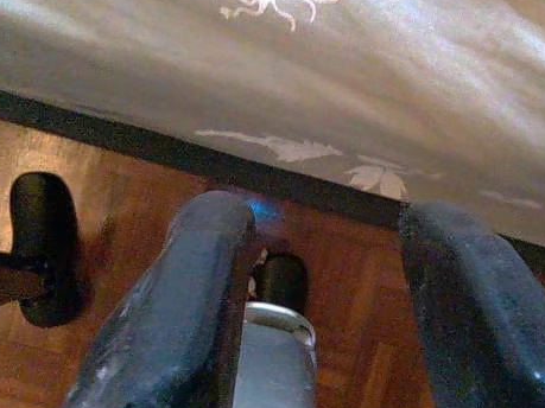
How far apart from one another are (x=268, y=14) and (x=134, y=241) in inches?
19.93

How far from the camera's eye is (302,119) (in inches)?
10.49

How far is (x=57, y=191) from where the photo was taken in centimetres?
66.0

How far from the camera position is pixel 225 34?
22.7 cm

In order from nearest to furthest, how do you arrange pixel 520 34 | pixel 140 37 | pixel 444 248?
pixel 444 248 → pixel 520 34 → pixel 140 37

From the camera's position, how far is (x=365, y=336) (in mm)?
682

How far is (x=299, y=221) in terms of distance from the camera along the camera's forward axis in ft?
2.203

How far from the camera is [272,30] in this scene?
22.1 centimetres

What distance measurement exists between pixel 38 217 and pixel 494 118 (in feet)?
1.982

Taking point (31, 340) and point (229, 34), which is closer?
point (229, 34)

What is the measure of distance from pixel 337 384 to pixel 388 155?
0.492 m

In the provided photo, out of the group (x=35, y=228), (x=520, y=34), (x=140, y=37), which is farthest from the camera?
(x=35, y=228)

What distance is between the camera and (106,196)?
0.662m

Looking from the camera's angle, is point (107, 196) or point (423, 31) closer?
point (423, 31)

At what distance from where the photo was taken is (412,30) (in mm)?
213

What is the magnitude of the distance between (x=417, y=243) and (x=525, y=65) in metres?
0.166

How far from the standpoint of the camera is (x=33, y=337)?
67.8 centimetres

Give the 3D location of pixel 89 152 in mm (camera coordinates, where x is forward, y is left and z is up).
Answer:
(659, 251, 71)

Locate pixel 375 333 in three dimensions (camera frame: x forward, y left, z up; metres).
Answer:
(0.681, -0.148, -0.188)

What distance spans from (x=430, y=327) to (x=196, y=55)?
0.195 m

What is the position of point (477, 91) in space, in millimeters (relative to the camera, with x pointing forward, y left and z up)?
(222, -99, 54)

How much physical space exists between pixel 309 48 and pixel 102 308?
22.18 inches
